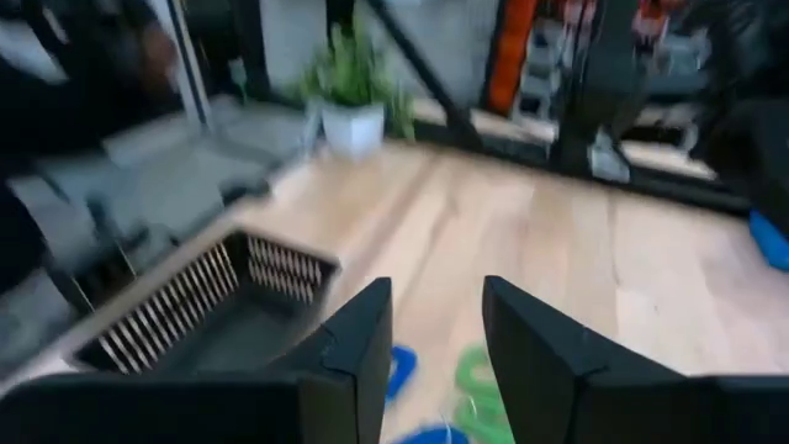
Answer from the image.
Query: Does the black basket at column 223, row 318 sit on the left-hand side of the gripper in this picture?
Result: Yes.
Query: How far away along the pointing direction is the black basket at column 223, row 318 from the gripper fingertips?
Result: ~19.0 cm.
